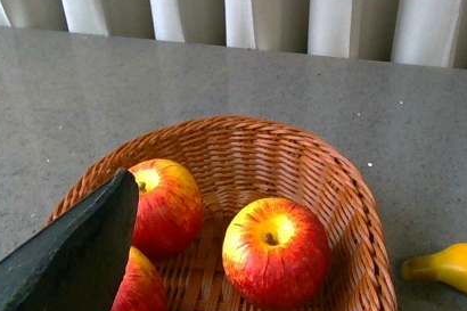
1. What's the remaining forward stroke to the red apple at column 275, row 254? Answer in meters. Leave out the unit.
0.116
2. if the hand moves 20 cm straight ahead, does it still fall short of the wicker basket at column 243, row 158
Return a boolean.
True
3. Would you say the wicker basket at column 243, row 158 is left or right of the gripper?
left
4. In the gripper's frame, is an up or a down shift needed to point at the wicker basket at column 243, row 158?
down
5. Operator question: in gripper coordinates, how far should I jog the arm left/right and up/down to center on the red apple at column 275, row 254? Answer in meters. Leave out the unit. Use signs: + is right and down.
-0.009, 0.161
